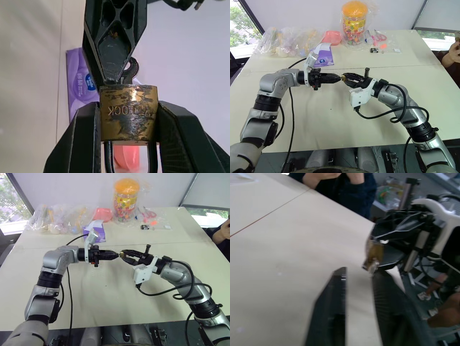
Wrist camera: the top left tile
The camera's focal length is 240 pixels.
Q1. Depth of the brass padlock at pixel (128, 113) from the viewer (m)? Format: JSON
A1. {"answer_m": 0.092}

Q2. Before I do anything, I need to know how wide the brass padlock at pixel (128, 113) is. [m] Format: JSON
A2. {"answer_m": 0.021}

